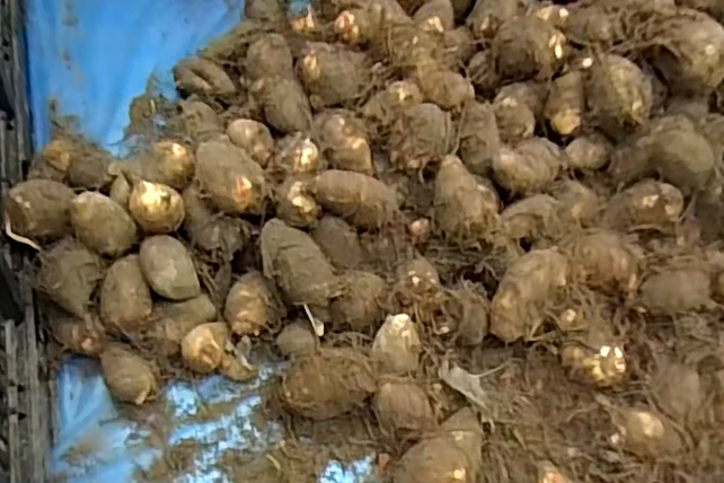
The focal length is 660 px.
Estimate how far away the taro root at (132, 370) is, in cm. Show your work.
Edge pixels: (124, 346), (124, 403)
Actual span ≈ 3.9 cm
Span in pixels = 403 - 346 = 57 px
Depth = focal length · actual span / span in pixels = 660 · 3.9 / 57 = 45.2 cm
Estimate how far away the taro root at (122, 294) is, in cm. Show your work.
Edge pixels: (126, 256), (126, 333)
Actual span ≈ 5.3 cm
Span in pixels = 333 - 256 = 77 px
Depth = focal length · actual span / span in pixels = 660 · 5.3 / 77 = 45.4 cm
